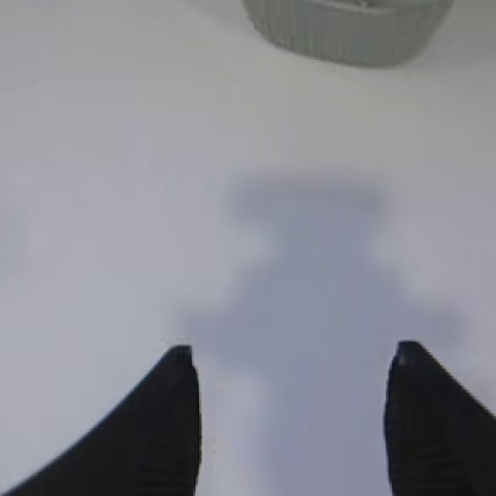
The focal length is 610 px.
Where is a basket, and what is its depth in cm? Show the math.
Position in the image: (345, 11)
Edges: (246, 11), (449, 11)
Apparent size = 449 - 246 = 203 px
Actual size ≈ 13.4 cm
Depth = focal length × actual size / apparent size = 610 × 13.4 / 203 = 40.3 cm
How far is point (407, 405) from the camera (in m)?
0.10
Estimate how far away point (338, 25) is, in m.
0.39
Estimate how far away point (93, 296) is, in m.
0.38
